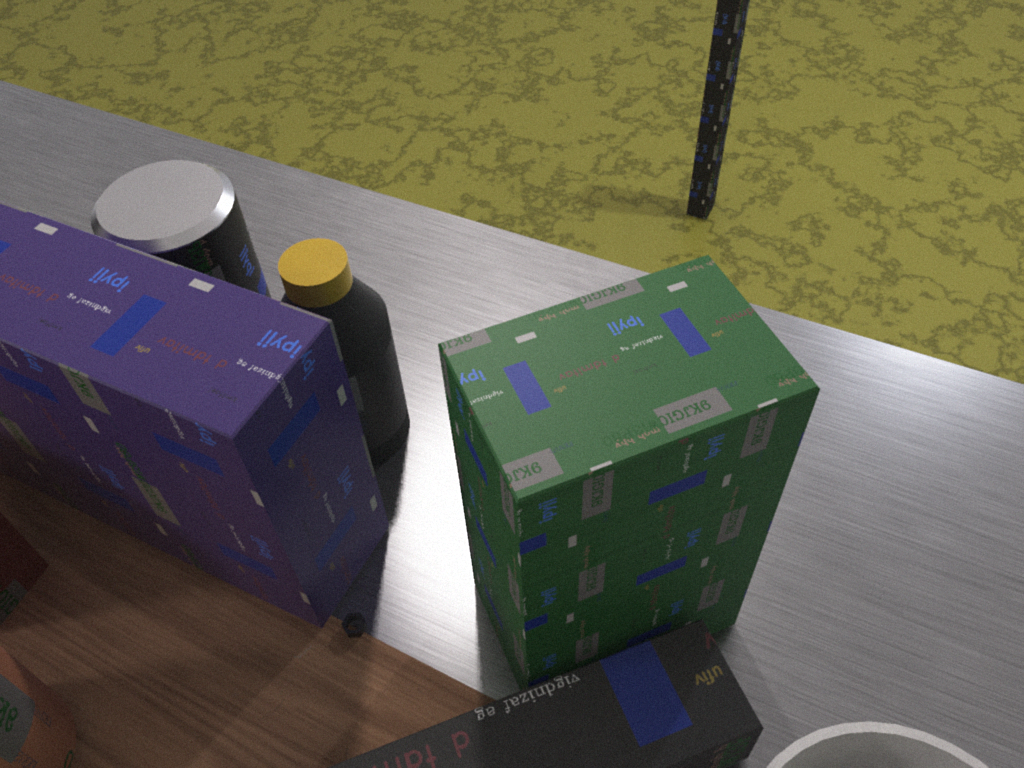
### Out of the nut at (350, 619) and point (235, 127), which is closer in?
The nut at (350, 619).

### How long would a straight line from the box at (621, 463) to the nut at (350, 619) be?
20.0 cm.

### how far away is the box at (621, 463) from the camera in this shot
25.8 cm.

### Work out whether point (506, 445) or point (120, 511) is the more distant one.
Point (120, 511).

